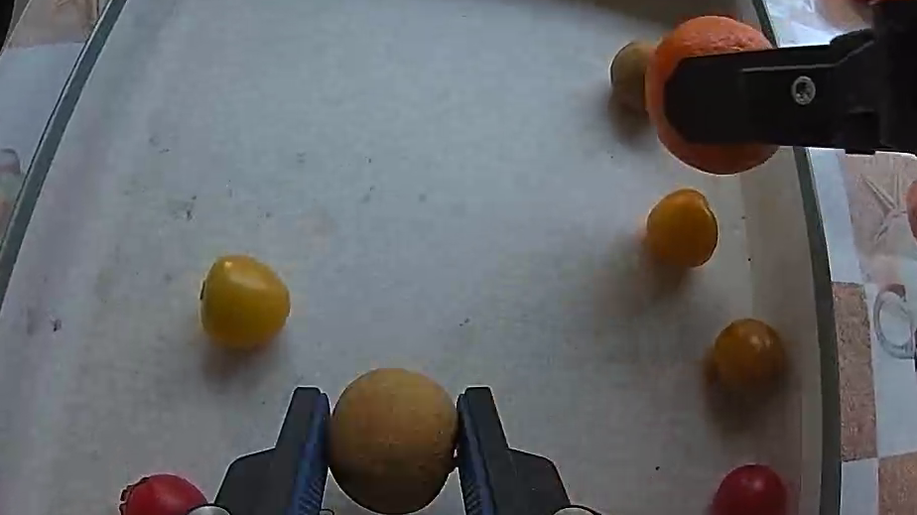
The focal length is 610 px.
- If a cloth is pulled across the picture starting from the left edge, which gets covered first: the tan round fruit at (392, 440) or the red tomato at (746, 501)?
(A) the tan round fruit
(B) the red tomato
- (A)
- After a horizontal flip of the picture, which one should I tell a viewer is the leftmost, the yellow tomato at (244, 300) or the red tomato at (746, 501)?
(A) the yellow tomato
(B) the red tomato
- (B)
- Suppose the tan round fruit at (392, 440) is centered in the frame; which way should the camera turn to center the yellow tomato at (244, 300) instead, right or left?
(A) right
(B) left
- (B)
